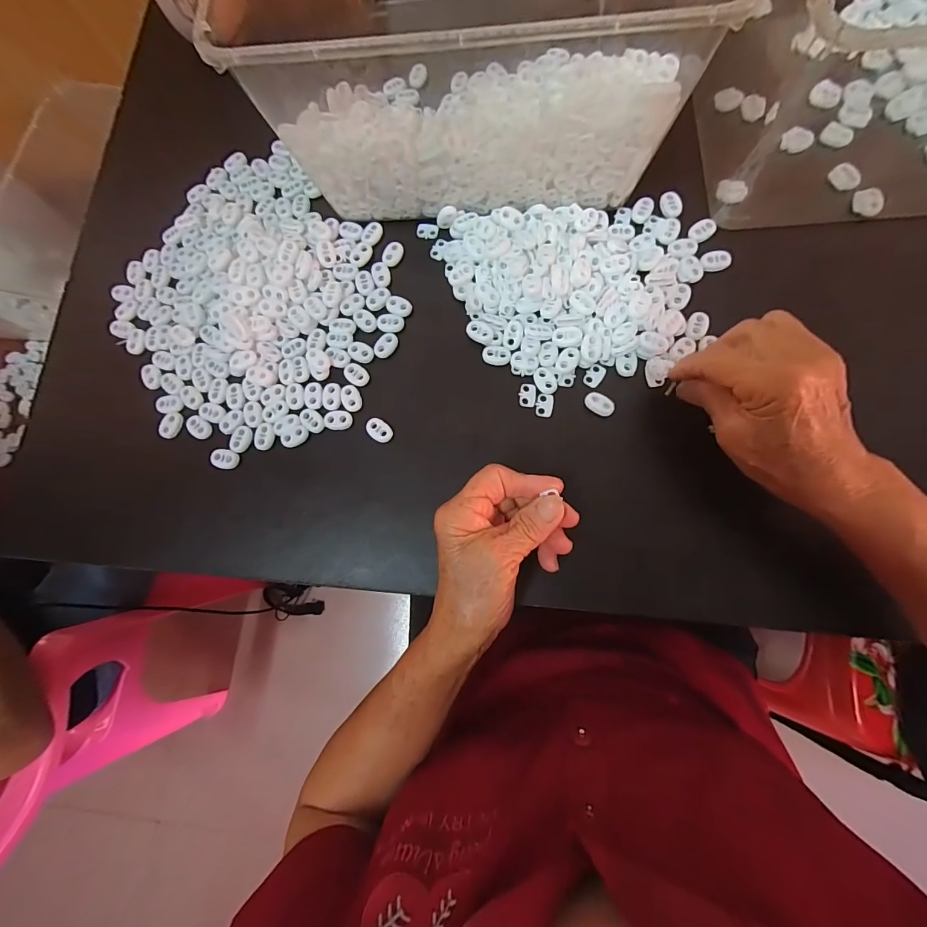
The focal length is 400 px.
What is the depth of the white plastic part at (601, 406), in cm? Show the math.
Opposite edges: (585, 396), (613, 412)
Actual span ≈ 2.5 cm
Apparent span = sqrt((613 - 585)^2 + (412 - 396)^2) = 32 px
Distance from the camera = focal length * actual span / apparent span = 400 * 2.5 / 32 = 31.2 cm
